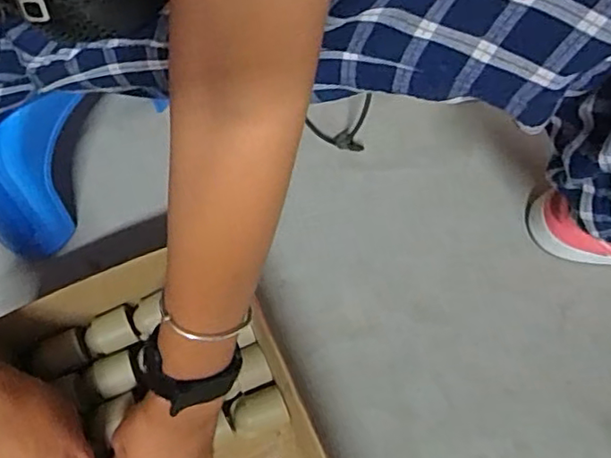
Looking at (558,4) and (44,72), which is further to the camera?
(44,72)

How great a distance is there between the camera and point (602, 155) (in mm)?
369

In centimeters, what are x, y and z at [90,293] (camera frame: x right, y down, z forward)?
(-17.7, 5.3, 47.8)

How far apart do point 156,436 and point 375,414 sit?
0.24 meters

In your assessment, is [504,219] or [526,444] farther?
[504,219]

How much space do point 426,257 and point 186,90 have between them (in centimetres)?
40.1

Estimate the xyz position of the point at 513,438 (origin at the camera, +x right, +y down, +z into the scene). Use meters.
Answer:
(0.191, 0.194, 0.559)

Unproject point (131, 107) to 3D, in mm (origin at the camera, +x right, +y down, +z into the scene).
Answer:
(-192, -133, 649)

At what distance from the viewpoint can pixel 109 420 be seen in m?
0.48

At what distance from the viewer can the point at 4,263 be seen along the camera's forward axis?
0.57 m

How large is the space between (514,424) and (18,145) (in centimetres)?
50.2

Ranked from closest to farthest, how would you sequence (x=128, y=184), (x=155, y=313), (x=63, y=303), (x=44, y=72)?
(x=44, y=72), (x=63, y=303), (x=155, y=313), (x=128, y=184)

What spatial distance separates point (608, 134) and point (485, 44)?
4.56 inches

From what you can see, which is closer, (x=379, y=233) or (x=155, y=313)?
(x=155, y=313)

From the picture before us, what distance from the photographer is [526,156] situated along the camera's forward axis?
67.3cm

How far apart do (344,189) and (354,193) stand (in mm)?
11

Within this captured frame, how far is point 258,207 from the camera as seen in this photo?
28.8 centimetres

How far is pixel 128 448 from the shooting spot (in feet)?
1.37

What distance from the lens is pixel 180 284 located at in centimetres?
32.1

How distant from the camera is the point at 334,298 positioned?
0.60 m

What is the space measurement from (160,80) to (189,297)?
146 mm

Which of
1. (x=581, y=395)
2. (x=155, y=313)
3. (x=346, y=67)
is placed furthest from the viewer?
(x=581, y=395)

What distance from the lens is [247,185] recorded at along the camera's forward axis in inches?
10.97
